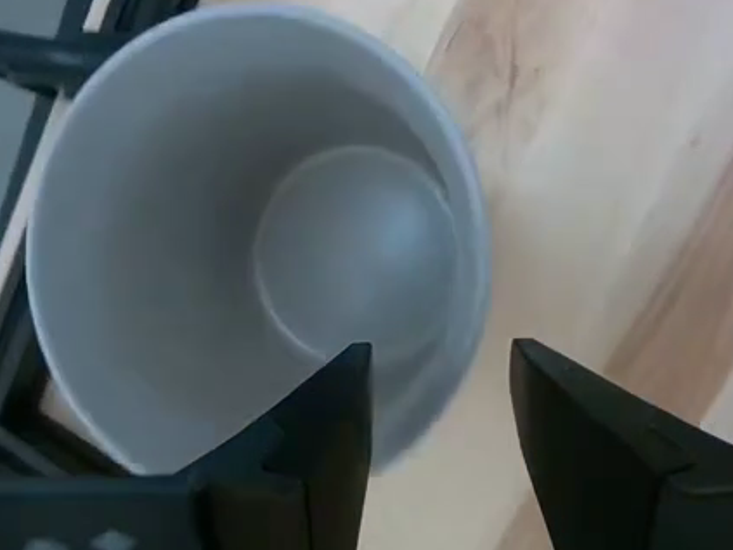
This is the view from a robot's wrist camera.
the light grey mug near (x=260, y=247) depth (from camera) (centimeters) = 21.2
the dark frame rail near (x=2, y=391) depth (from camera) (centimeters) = 23.5
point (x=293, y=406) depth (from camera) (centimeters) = 7.6
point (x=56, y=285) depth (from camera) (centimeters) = 13.0
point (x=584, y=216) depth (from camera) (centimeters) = 18.4
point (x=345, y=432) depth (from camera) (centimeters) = 7.7
